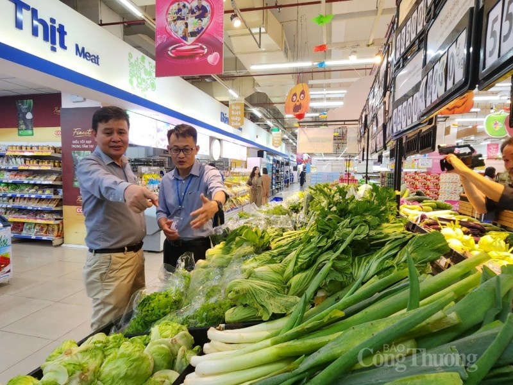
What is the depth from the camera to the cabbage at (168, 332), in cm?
109.4
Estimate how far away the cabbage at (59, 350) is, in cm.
99.0
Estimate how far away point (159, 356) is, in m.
0.98
